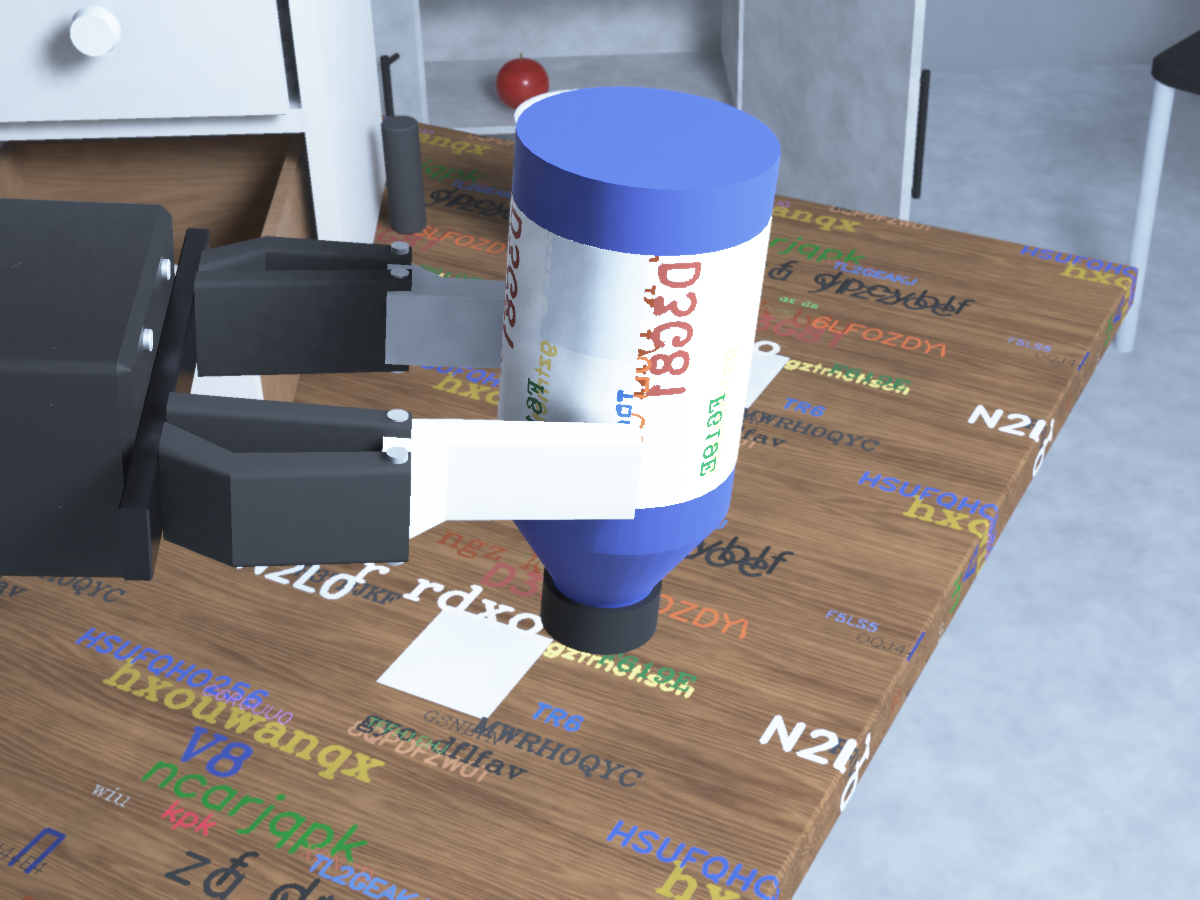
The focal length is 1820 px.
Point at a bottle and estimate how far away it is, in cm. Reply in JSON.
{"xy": [634, 326], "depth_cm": 38.8}
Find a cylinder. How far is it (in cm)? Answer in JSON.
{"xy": [404, 174], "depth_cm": 125.4}
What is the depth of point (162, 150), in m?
1.14
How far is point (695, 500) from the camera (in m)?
0.42
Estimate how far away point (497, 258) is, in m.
1.25
